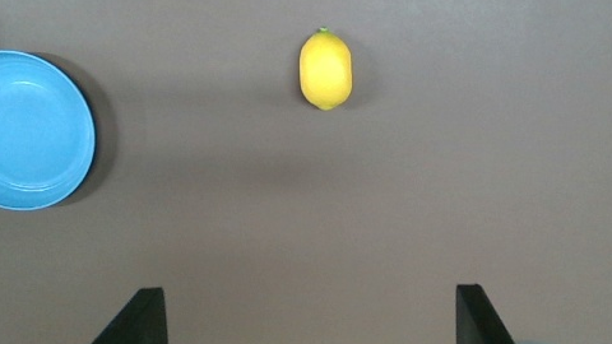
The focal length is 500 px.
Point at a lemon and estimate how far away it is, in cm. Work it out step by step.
Location: (325, 66)
Edge pixels: (325, 28), (325, 110)
Apparent span = 110 − 28 = 82 px
Physical span ≈ 9.3 cm
Depth = focal length × physical span / apparent span = 500 × 9.3 / 82 = 56.7 cm
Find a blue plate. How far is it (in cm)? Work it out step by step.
Location: (14, 129)
Edge pixels: (14, 51), (14, 209)
Apparent span = 209 − 51 = 158 px
Physical span ≈ 19.8 cm
Depth = focal length × physical span / apparent span = 500 × 19.8 / 158 = 62.7 cm
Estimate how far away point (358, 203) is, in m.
0.62
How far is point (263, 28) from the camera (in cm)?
59.1
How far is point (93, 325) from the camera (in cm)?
66.6
